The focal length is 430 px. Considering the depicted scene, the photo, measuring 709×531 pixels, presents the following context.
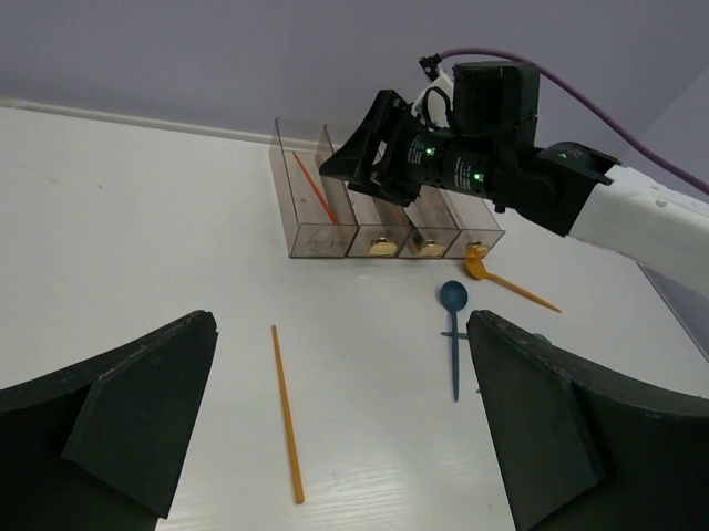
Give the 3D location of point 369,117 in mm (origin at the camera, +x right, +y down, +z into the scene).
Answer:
(12, -156, 438)

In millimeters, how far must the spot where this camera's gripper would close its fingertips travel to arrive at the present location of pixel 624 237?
281

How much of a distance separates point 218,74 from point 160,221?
9.44 inches

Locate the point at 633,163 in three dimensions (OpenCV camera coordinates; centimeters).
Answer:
(57.8, -22.9, 90.0)

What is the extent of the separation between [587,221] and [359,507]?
32.1 cm

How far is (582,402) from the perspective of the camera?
0.076 meters

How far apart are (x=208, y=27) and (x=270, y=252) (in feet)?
1.003

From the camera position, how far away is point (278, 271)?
537 mm

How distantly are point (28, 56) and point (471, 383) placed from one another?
2.276 feet

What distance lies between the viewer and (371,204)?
0.672 metres

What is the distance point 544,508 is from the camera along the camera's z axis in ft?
0.303

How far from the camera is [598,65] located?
2.358 feet

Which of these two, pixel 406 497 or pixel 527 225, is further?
pixel 527 225

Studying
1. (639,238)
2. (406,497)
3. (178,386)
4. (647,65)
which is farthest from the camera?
(647,65)

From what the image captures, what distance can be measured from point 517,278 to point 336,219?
300 mm

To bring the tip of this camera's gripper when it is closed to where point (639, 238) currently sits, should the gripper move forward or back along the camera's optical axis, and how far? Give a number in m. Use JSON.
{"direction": "forward", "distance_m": 0.175}

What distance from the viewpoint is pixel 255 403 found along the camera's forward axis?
42.8cm

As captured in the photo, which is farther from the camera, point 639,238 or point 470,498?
point 470,498

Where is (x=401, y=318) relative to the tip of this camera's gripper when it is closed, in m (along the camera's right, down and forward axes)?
(0.062, 0.043, 0.405)

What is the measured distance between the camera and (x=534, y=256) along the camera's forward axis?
72.6cm

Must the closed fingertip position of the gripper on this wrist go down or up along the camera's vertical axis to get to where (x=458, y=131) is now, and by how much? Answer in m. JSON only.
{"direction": "up", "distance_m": 0.141}

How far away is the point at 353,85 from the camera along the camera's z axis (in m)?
0.665

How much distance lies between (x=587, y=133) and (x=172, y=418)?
93.5 centimetres

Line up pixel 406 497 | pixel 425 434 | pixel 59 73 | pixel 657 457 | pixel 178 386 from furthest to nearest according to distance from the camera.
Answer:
pixel 59 73
pixel 425 434
pixel 406 497
pixel 178 386
pixel 657 457

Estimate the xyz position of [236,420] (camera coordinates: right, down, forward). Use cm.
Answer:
(-11.6, 14.2, 41.2)

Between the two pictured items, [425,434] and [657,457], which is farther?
[425,434]

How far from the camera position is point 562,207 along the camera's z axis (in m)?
0.346
